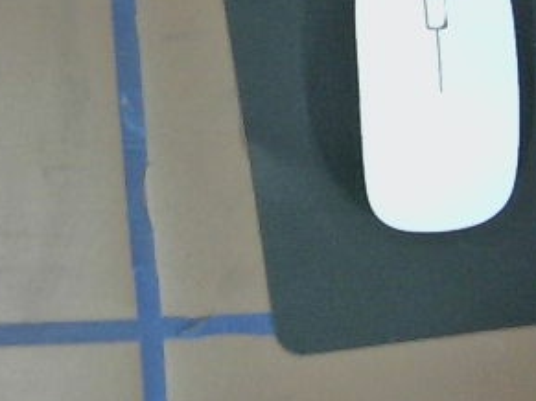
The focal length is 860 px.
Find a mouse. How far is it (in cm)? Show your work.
Pixel: (435, 24)
Edges: (358, 88), (518, 78)
Apparent span = √((518 - 358)² + (88 - 78)²) = 160 px
Physical span ≈ 5.8 cm
Distance = focal length · physical span / apparent span = 860 · 5.8 / 160 = 31.2 cm
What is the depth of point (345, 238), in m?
0.341
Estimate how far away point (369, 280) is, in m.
0.344
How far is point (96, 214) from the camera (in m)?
0.342
